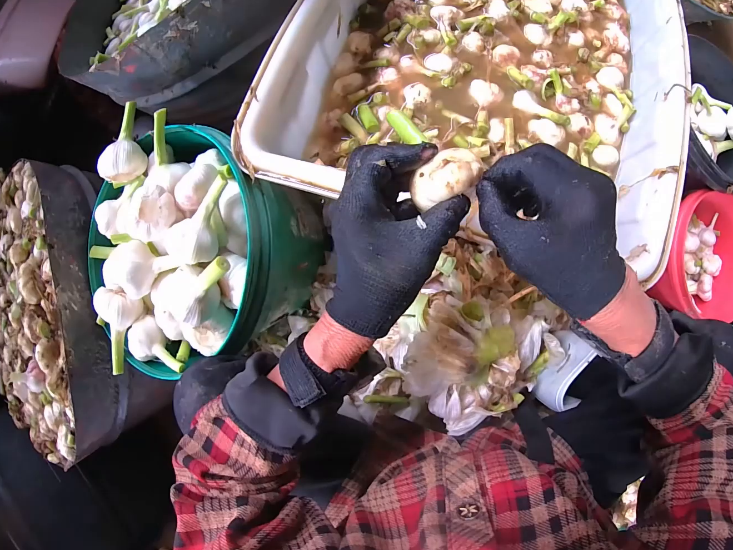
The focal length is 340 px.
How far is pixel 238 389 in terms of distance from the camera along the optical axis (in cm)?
22.0

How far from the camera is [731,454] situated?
10.2 centimetres

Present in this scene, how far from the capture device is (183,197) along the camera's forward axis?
0.309m

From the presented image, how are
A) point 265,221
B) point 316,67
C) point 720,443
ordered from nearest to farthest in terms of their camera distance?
1. point 720,443
2. point 265,221
3. point 316,67

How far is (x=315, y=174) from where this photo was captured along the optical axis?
33.0cm

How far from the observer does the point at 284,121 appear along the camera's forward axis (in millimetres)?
376

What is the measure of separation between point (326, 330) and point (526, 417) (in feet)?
1.051

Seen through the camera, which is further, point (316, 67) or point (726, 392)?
point (316, 67)

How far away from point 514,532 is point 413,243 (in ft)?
0.688

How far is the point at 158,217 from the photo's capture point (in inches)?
11.85

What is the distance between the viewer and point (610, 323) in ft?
0.583

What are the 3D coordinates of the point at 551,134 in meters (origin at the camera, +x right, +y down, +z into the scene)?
(0.247, -0.198, 0.392)

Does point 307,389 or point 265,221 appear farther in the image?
point 265,221

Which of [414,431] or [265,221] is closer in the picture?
[265,221]

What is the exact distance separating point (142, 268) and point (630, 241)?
21.45 inches

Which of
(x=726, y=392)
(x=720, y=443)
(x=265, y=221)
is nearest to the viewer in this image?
(x=720, y=443)

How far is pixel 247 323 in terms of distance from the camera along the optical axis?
0.350m

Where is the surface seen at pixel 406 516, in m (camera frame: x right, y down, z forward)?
(0.023, 0.189, 0.218)

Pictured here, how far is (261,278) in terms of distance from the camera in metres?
0.348

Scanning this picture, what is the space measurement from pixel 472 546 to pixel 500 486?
71 mm

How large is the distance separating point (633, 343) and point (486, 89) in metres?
0.395

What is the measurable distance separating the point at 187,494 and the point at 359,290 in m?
0.210

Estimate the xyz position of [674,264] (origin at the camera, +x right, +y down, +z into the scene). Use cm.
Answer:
(47.8, -2.0, 37.5)
